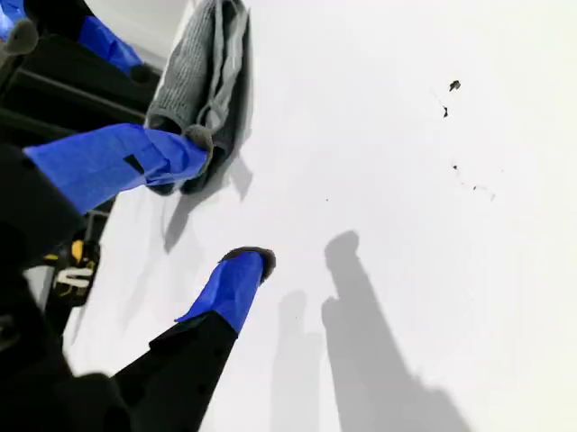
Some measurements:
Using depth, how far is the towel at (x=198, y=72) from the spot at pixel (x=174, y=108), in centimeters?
3.3 centimeters.

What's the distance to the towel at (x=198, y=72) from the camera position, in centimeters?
26.8 centimeters.

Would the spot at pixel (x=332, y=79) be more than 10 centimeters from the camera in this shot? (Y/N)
Y.

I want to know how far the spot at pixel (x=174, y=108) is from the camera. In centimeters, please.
25.4 centimeters.

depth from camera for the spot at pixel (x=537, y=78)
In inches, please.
3.9 inches.

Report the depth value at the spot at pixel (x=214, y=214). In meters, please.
0.265 meters.

